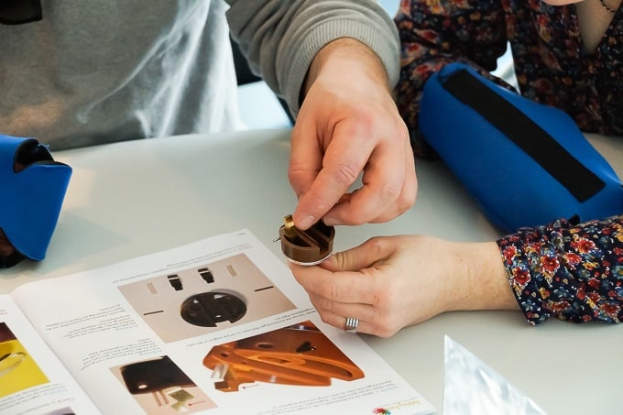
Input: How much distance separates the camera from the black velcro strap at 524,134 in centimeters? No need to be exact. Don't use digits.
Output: one hundred seventeen centimetres
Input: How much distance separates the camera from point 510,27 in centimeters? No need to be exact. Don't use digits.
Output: one hundred thirty-three centimetres
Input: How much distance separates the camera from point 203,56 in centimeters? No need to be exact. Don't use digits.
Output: one hundred forty-two centimetres
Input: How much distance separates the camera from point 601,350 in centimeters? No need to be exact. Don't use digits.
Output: one hundred one centimetres
